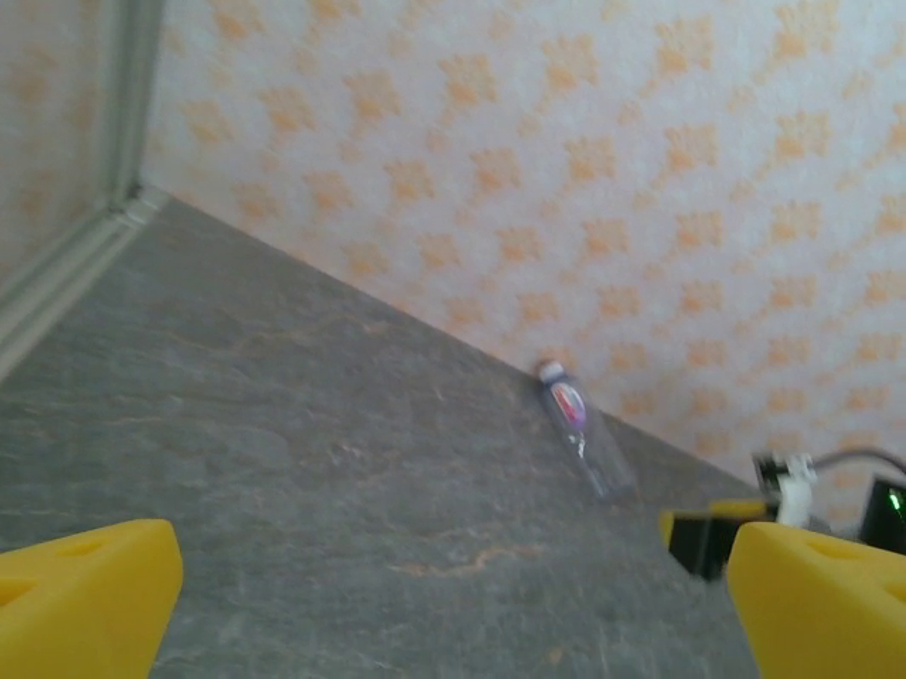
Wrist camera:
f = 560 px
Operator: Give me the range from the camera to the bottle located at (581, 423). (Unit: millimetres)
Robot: roughly 685 millimetres
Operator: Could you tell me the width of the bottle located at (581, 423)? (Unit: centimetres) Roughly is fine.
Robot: roughly 6 centimetres
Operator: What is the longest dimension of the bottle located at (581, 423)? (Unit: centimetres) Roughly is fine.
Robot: roughly 19 centimetres
